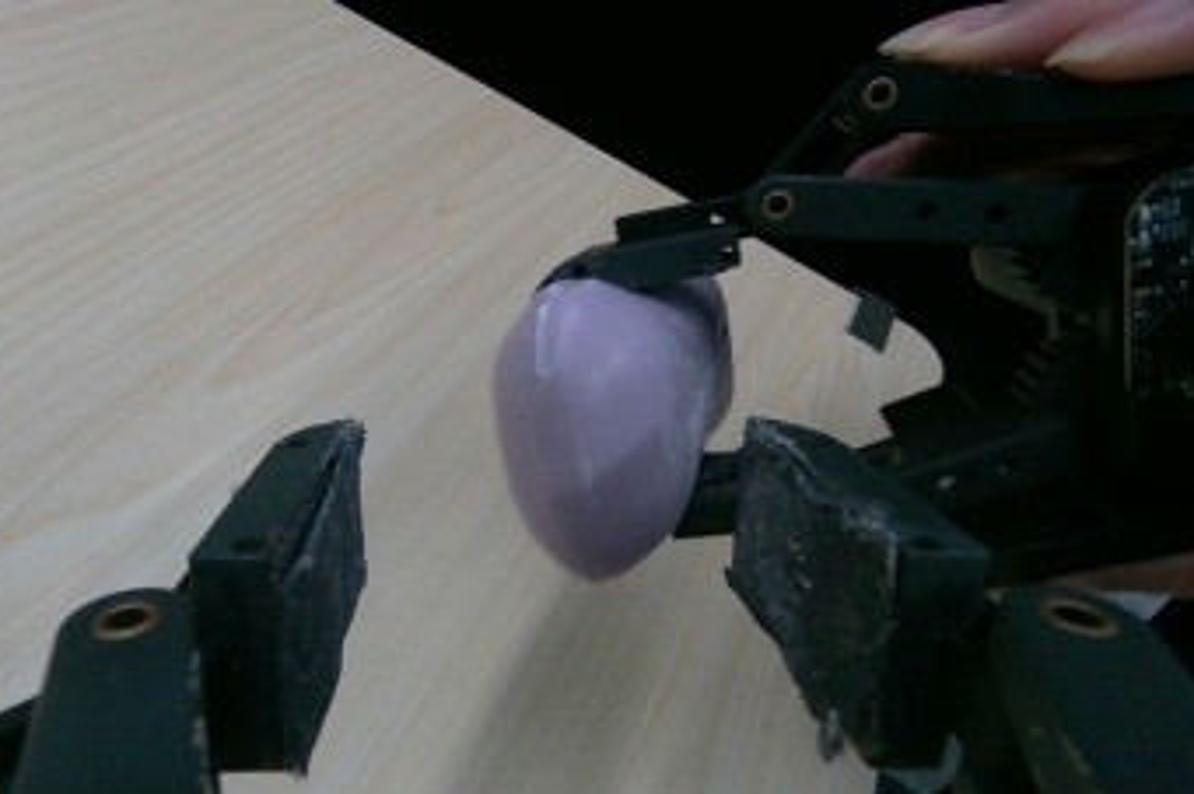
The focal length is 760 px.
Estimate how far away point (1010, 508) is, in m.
0.140
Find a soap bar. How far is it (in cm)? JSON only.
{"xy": [611, 421], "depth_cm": 12.5}
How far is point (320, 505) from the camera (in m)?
0.084
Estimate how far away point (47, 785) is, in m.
0.051
